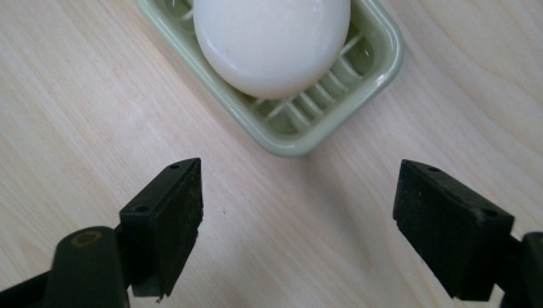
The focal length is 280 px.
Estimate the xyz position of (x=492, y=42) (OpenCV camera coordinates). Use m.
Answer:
(0.122, -0.061, 0.153)

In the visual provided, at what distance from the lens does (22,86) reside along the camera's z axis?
17.0 cm

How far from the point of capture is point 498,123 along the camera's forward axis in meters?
0.158

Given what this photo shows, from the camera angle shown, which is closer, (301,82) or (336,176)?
(301,82)

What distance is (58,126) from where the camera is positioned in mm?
171

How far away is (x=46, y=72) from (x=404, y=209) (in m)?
0.208

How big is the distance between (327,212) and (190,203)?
0.104 metres

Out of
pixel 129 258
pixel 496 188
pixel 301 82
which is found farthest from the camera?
pixel 496 188

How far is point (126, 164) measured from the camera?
17.1 cm

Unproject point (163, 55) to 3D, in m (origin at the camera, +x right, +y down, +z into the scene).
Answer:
(-0.063, -0.058, 0.163)

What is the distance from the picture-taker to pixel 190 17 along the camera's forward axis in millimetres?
147

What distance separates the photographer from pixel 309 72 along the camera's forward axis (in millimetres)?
112

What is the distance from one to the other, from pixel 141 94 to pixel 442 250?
0.166 metres

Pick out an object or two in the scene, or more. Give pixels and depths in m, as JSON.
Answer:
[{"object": "round white soap bar", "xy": [272, 41], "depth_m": 0.109}, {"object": "pale green ribbed soap dish", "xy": [357, 96], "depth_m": 0.128}]

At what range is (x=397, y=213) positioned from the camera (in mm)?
95

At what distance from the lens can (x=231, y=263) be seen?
0.573 feet

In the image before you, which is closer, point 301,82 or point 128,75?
point 301,82

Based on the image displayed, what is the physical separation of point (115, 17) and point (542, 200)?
271 millimetres
